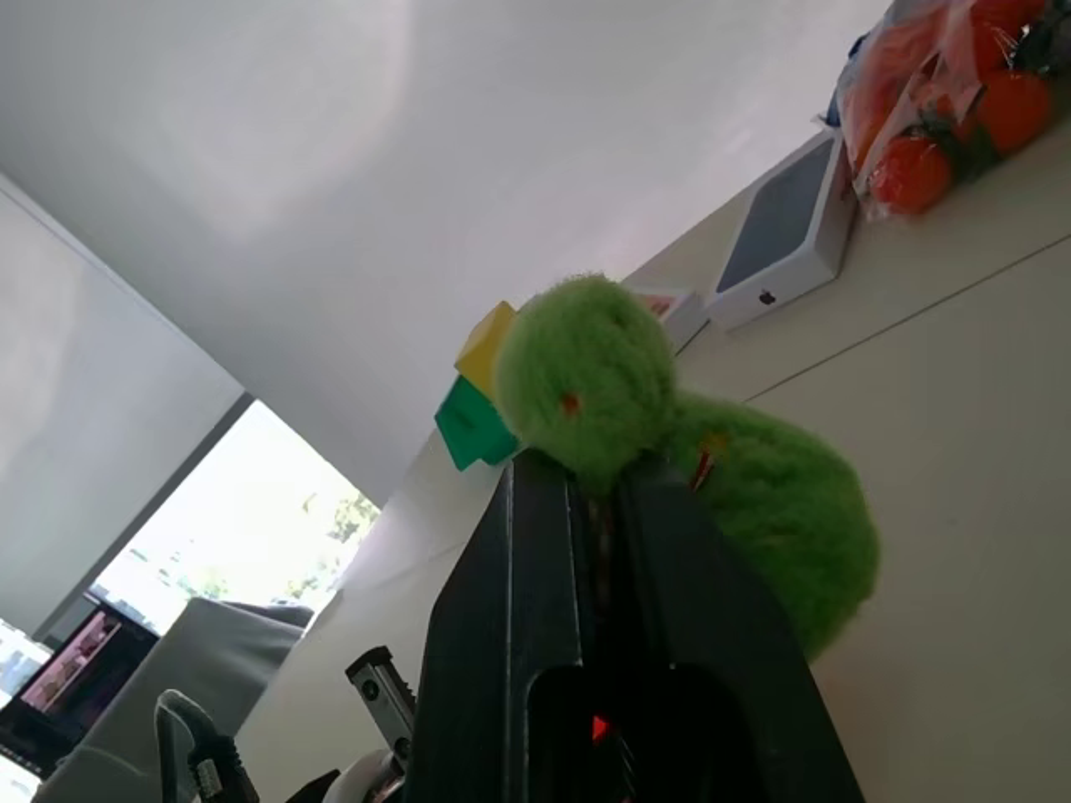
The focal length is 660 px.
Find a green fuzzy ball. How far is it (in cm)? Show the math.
Pixel: (586, 383)
Opposite edges: (515, 320), (871, 593)
Size in the image = √((871 - 515)² + (593 - 320)²) = 449 px
Actual size ≈ 6.3 cm
Distance from the camera = focal length · actual size / size in the image = 660 · 6.3 / 449 = 9.3 cm
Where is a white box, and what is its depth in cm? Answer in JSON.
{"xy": [787, 251], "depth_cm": 42.6}
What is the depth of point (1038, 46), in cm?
33.6
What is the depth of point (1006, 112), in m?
0.343
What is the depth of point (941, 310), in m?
0.306
